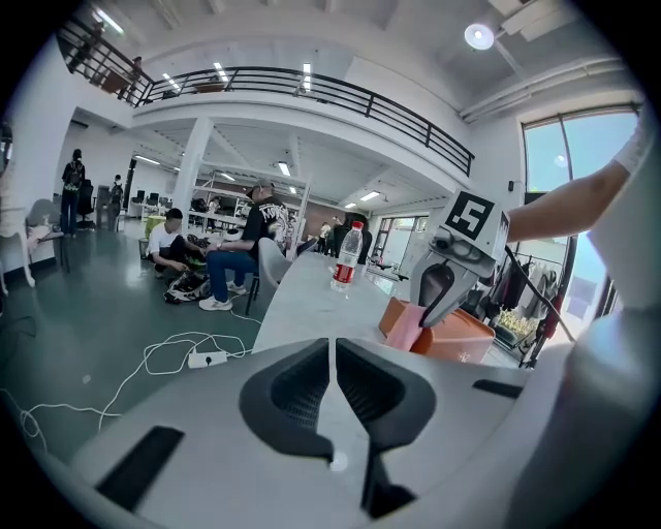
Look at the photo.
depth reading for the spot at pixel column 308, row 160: 3.419 m
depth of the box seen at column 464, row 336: 0.223 m
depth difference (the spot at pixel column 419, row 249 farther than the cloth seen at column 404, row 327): 3.201 m
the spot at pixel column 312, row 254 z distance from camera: 1.031 m
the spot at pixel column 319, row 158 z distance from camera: 3.214 m
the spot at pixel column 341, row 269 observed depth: 0.478 m
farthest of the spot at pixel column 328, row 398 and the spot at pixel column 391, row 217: the spot at pixel column 391, row 217
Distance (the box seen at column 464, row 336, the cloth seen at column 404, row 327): 0.159 m
